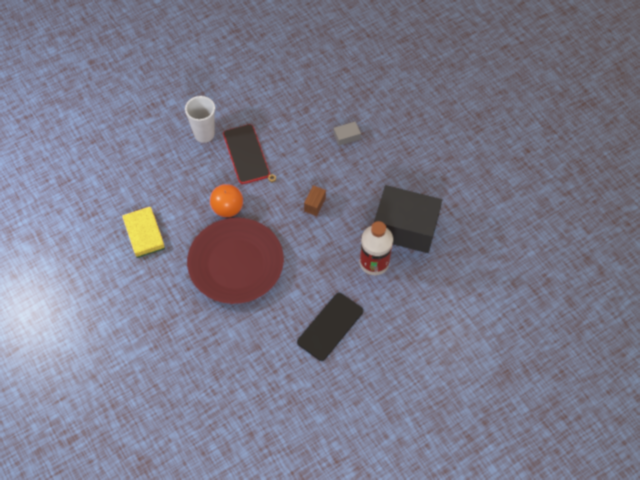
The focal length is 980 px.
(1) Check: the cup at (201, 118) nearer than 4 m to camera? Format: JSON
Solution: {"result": true}
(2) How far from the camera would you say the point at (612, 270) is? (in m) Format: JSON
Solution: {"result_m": 2.12}
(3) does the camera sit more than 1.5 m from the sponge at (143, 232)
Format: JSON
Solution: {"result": true}
